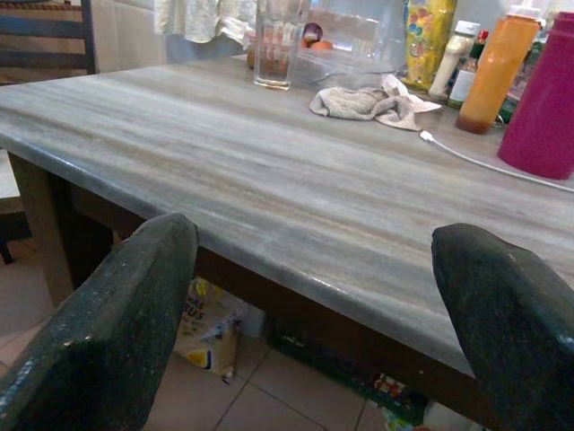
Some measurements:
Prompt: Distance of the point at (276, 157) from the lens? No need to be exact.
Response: 35 cm.

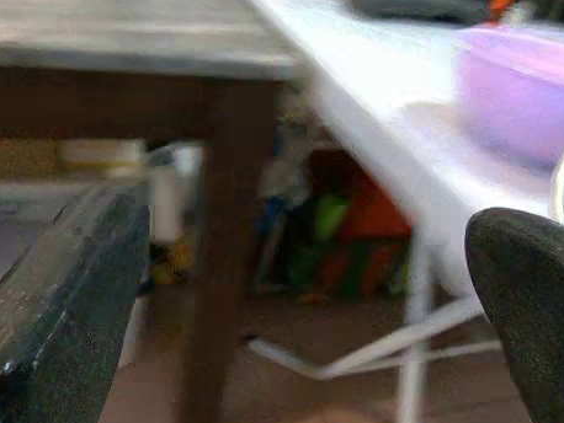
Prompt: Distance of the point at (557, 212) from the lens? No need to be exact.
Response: 20 cm.

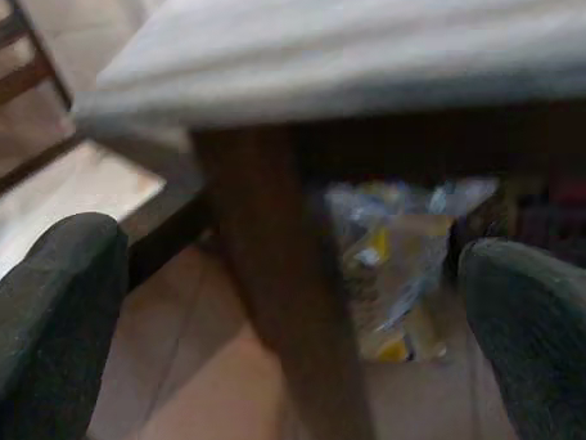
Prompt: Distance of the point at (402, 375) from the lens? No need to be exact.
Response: 90 cm.

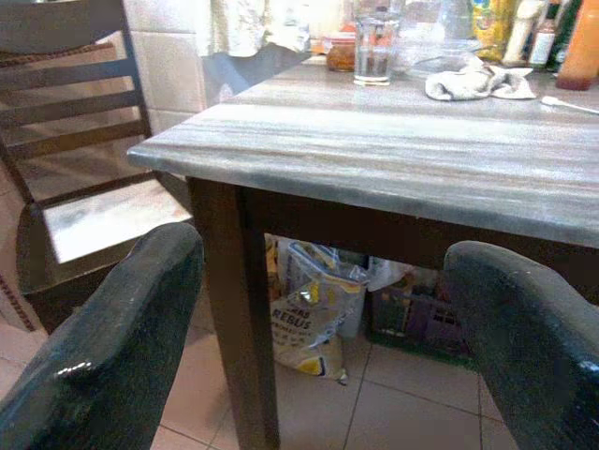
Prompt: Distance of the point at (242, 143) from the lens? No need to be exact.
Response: 40 cm.

